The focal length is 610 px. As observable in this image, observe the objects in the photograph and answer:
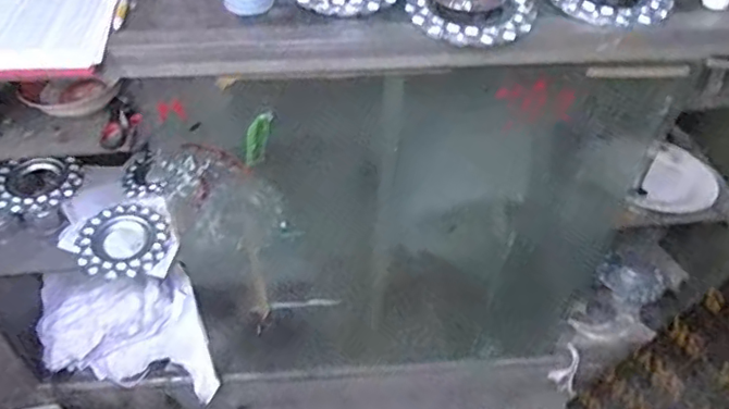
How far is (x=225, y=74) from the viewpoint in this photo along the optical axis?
0.774 meters

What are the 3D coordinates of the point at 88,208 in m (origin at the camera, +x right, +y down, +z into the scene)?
(-0.542, 0.006, 1.191)

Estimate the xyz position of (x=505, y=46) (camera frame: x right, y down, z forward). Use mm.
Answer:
(174, -197, 753)

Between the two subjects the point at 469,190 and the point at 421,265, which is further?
the point at 421,265

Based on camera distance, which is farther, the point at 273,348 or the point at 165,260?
the point at 273,348

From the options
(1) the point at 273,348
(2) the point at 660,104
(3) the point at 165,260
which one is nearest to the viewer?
(2) the point at 660,104

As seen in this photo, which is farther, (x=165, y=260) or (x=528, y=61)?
(x=165, y=260)

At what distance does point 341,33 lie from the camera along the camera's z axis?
0.766 meters

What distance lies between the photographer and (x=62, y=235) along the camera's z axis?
116.1 centimetres

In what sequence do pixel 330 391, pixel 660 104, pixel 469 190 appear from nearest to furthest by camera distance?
pixel 660 104 < pixel 469 190 < pixel 330 391

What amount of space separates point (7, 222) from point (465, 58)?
3.005 ft

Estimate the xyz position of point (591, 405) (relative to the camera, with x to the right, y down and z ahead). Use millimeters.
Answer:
(511, 449, 1438)

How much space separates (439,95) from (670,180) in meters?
0.757

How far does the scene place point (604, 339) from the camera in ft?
4.840

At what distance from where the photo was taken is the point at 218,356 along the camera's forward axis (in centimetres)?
131.2

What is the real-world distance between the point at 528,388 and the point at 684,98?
778 mm

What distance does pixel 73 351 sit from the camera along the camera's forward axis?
4.337ft

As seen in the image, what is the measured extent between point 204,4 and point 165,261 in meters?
0.530

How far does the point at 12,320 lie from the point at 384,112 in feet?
4.134

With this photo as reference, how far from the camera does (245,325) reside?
1237mm

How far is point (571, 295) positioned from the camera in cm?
136.1

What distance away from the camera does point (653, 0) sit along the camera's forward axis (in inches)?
31.54

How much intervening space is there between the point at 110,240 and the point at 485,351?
2.759 feet
